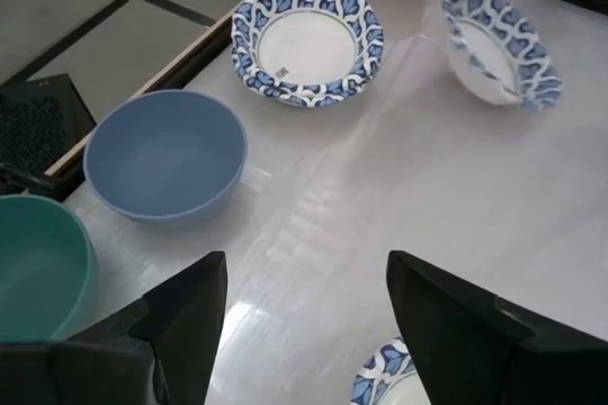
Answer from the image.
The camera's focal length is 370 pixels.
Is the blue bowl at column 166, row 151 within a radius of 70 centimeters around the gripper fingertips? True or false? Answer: true
